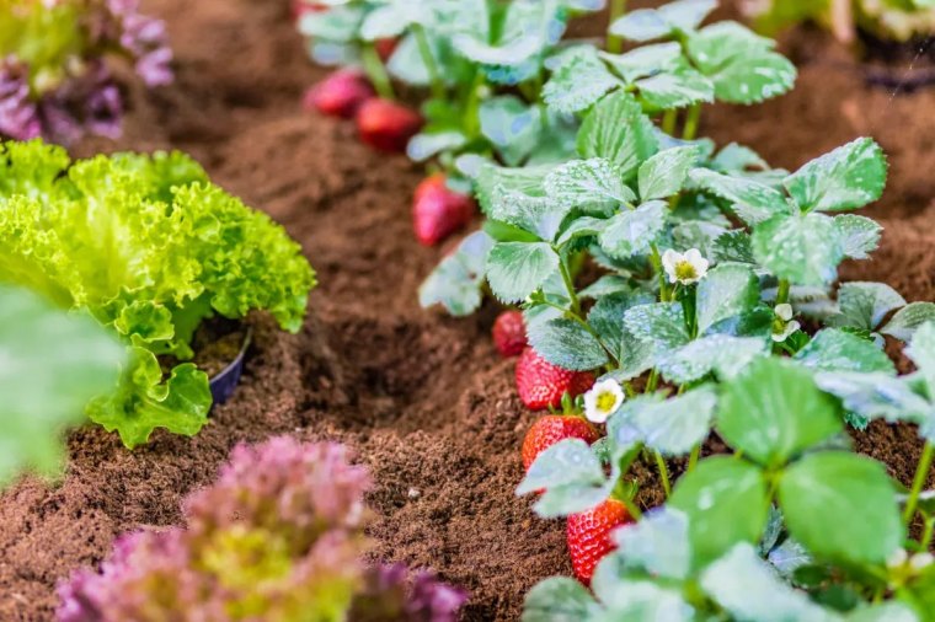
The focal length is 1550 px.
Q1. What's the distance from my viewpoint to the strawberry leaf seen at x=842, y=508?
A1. ~53.4 cm.

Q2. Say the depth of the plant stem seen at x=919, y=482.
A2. ~57.3 cm.

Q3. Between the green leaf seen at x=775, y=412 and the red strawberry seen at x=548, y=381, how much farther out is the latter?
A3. ~18.6 cm.

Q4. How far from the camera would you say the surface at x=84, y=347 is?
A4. ~54.6 cm.

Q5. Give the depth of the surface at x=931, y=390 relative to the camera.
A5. ~56.2 cm.

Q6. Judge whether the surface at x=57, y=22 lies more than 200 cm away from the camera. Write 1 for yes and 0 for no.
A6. 0

